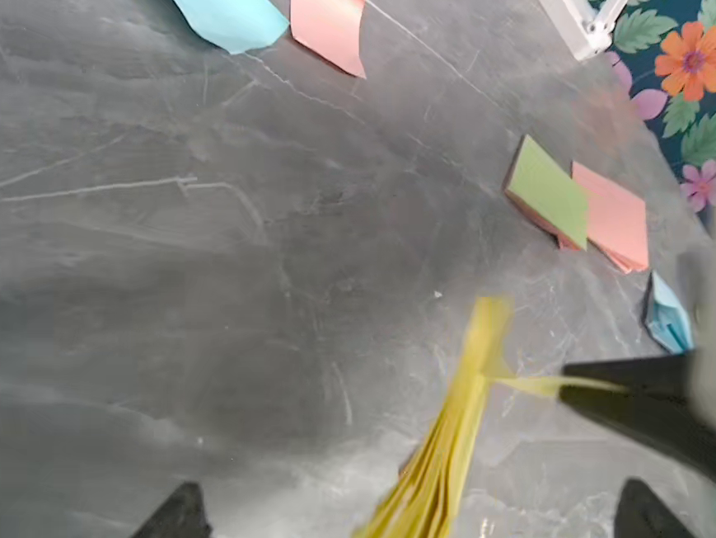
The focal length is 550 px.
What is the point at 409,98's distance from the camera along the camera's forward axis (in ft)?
1.220

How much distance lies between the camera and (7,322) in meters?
0.203

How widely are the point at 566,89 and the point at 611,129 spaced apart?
3.07 inches

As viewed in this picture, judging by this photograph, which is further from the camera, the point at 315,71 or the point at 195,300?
the point at 315,71

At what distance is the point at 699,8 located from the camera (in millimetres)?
597

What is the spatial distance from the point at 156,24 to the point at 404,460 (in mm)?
232

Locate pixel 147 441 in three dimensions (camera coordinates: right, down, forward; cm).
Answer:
(-7.2, 5.5, 21.3)

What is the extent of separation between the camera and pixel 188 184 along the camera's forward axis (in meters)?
0.256

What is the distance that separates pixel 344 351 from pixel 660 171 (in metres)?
0.504

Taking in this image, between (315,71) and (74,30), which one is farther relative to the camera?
(315,71)

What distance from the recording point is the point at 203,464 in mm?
221

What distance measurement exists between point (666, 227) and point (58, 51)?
538mm

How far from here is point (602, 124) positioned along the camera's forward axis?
0.549 m

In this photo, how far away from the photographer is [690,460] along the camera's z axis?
0.407 feet

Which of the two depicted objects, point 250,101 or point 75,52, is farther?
point 250,101

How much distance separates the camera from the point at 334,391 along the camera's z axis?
10.25 inches

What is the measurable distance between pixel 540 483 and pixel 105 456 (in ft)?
0.722

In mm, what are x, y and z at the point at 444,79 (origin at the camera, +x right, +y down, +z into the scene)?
(66, -136, 403)

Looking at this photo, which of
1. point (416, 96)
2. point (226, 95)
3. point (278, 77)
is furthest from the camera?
point (416, 96)

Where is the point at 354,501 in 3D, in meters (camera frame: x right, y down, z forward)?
(0.001, 0.090, 0.249)

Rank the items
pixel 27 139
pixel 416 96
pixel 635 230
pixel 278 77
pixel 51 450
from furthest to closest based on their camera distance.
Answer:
1. pixel 635 230
2. pixel 416 96
3. pixel 278 77
4. pixel 27 139
5. pixel 51 450

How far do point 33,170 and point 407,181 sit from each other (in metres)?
0.193

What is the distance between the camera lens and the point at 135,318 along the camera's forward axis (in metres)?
0.225
